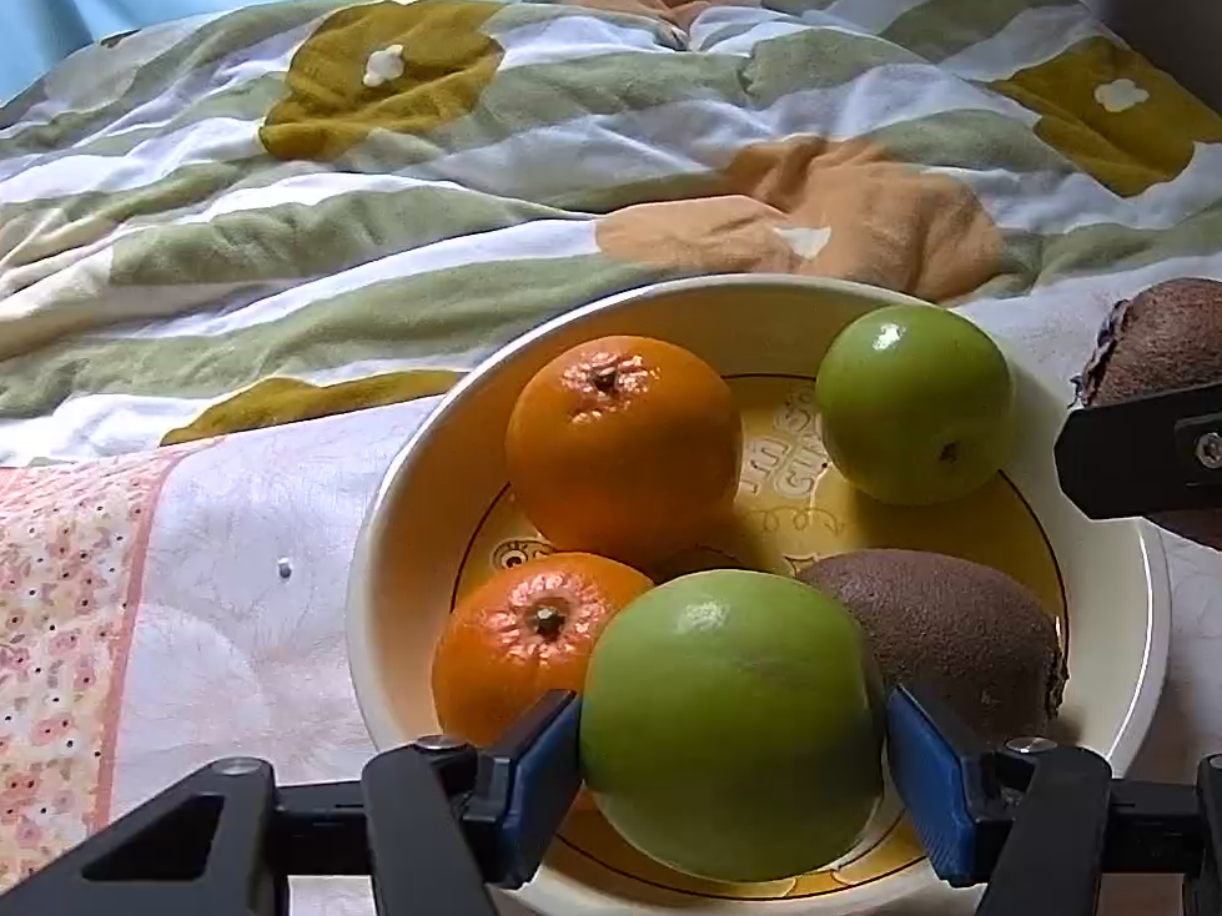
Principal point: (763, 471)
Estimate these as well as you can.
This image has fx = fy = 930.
[request] Relative to the camera, what is the 3D location of the green apple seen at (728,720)? Give three values in mm along the axes x right, y up, z forward.
[reply] (-1, -31, 125)
[request] Report x, y, z in mm for the small orange mandarin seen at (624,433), relative to the camera, with axes x right, y up, z forward.
[reply] (-27, 15, 221)
[request] Along the camera axes (x right, y up, z forward), how far is the kiwi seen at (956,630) from the camera in each direction? Give signed values in mm.
[reply] (46, -28, 193)
